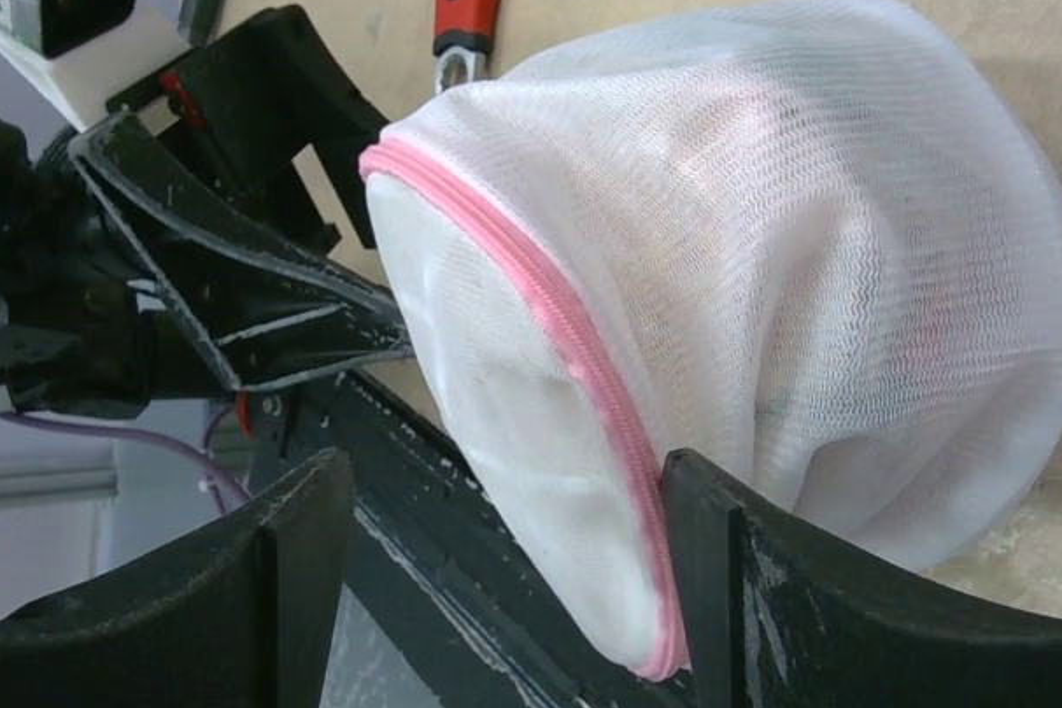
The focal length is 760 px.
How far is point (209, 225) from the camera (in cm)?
23.2
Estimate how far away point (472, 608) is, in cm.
35.4
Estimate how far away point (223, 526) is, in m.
0.102
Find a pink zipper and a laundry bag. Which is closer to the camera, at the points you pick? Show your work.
Pink zipper: pixel (395, 160), depth ≈ 16.6 cm
Laundry bag: pixel (731, 253), depth ≈ 14.0 cm
Depths: 14.0 < 16.6
Closer: laundry bag
